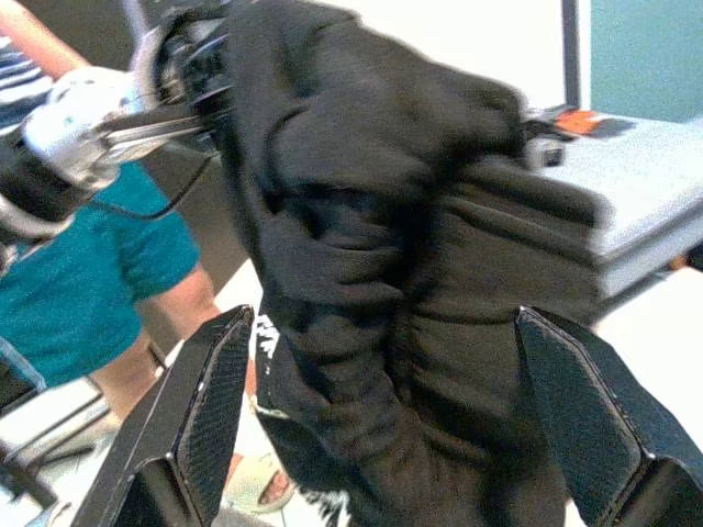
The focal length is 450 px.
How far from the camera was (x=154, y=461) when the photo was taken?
0.065 m

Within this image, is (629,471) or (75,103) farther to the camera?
(75,103)

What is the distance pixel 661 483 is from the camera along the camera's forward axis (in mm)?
66

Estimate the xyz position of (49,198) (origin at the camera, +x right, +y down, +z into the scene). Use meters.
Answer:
(-0.192, -0.037, 0.281)

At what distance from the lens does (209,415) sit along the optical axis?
0.079m

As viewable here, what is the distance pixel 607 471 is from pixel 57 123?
30.8 centimetres

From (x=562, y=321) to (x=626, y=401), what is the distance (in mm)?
27

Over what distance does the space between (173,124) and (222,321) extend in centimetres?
18.7

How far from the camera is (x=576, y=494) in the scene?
0.084 meters

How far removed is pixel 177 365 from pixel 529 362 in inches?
3.20

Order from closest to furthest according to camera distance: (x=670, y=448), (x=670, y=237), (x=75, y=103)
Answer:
(x=670, y=448) → (x=75, y=103) → (x=670, y=237)

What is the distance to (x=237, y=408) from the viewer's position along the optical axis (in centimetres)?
9.6

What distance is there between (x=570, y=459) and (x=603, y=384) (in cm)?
2.0

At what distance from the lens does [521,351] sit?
11.9 centimetres

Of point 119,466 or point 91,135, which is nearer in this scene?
point 119,466

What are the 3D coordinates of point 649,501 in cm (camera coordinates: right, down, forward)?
(4.5, 3.7, 6.7)

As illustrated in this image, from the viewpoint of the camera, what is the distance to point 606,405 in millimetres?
75

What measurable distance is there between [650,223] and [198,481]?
0.994 m

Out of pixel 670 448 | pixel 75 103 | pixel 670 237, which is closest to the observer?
pixel 670 448

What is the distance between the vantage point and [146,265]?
0.868 meters

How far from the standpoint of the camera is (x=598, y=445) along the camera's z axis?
0.077m

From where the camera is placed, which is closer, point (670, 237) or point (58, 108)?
point (58, 108)

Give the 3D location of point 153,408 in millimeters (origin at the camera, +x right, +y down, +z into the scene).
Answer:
(-34, 26, 75)
